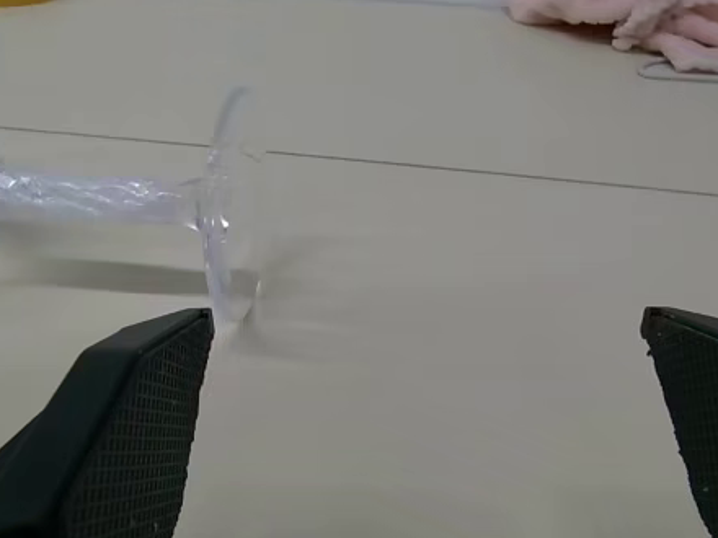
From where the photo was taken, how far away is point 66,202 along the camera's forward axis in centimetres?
21.9

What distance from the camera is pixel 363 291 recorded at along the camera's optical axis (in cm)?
22.7

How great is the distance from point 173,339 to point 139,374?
12 millimetres

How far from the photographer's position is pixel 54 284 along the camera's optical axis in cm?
21.3

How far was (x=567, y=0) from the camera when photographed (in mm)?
567

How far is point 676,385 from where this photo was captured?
0.306 feet

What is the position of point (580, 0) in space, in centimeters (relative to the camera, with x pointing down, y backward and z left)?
(-23.9, -56.3, -19.7)

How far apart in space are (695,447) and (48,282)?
0.648ft

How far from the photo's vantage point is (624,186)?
1.051 ft

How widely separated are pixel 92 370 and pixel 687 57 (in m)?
0.526

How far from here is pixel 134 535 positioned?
0.070 m

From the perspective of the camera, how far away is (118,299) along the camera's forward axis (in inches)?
8.37

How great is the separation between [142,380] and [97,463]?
0.013 meters

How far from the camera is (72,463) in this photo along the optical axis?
2.36 inches

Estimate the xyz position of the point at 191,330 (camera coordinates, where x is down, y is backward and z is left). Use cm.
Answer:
(0.9, -9.2, 2.4)

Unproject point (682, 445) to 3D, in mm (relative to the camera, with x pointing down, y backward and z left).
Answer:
(25, -91, -47)
